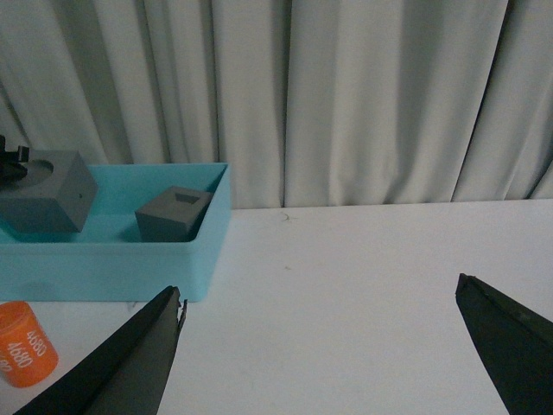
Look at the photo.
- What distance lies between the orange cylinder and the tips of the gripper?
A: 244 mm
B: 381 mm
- B
